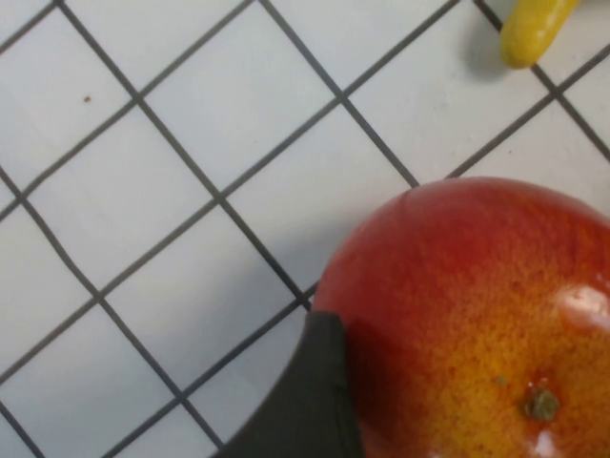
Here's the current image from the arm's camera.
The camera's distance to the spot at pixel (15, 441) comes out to 17.8 centimetres.
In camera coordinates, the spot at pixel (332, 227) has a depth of 16.8 centimetres.
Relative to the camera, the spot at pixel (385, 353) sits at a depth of 9.7 centimetres.
